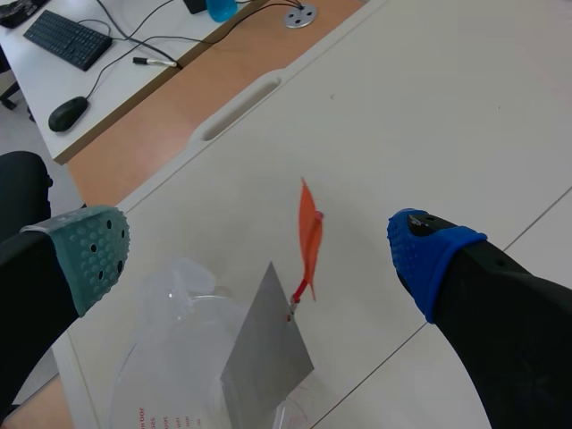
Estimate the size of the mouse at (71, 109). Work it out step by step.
Actual size ≈ 10.2 cm
Edges: (52, 129), (83, 97)
Size in pixels = √((83 − 52)² + (129 − 97)²) = 45 px
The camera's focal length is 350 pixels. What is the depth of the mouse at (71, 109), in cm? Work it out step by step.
Distance = focal length × actual size / size in pixels = 350 × 10.2 / 45 = 79.3 cm
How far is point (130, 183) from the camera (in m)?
0.681
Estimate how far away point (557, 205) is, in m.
0.247
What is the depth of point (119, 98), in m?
0.796
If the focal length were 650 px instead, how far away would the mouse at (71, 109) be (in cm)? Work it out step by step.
Distance = focal length × actual size / size in pixels = 650 × 10.2 / 45 = 147.3 cm
